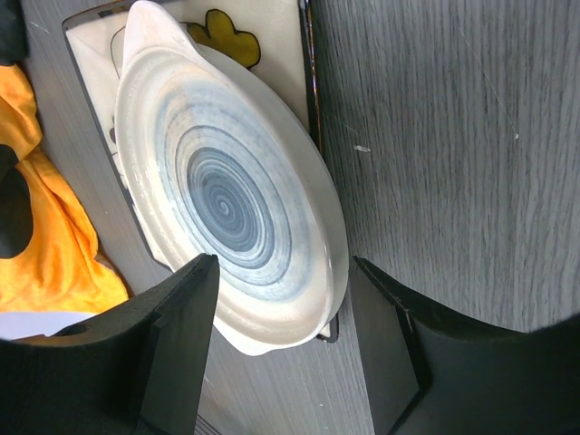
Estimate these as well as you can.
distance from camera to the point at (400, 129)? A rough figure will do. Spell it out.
One hundred sixty millimetres
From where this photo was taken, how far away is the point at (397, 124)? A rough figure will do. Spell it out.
One hundred fifty-nine millimetres
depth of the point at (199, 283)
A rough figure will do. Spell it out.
One hundred nineteen millimetres
